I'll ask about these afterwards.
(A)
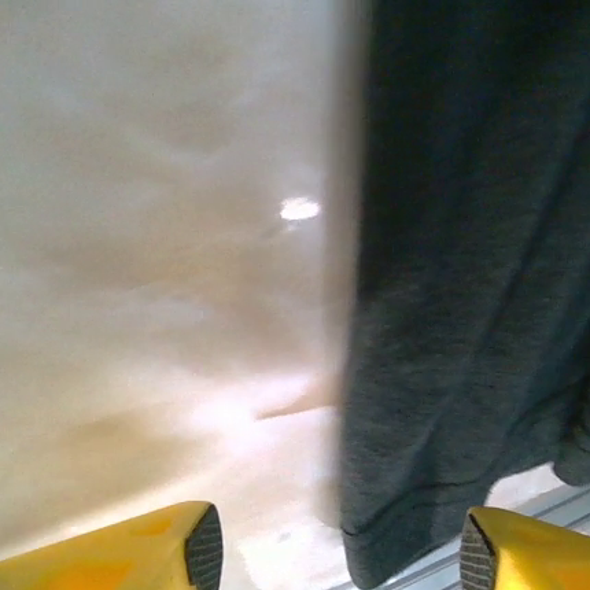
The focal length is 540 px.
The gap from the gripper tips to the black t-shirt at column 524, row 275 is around 64 millimetres.
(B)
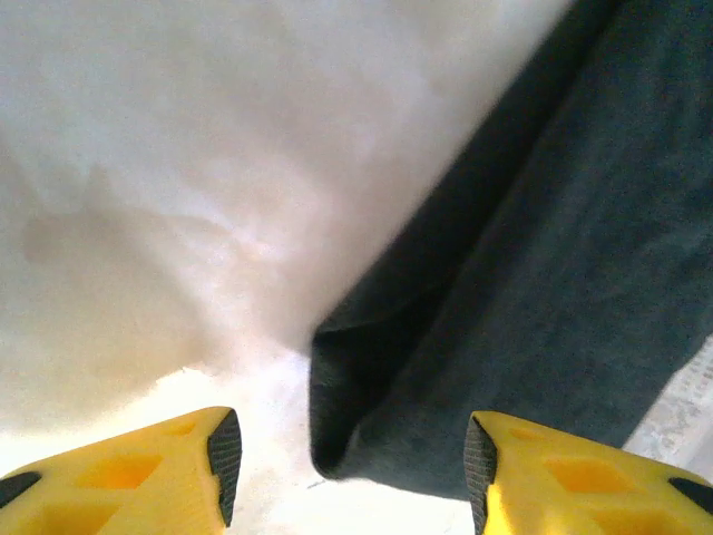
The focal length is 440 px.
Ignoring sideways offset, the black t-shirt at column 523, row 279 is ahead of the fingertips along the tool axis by 49 millimetres.
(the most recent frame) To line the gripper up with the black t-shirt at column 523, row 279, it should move 52 millimetres to the right and 12 millimetres up.
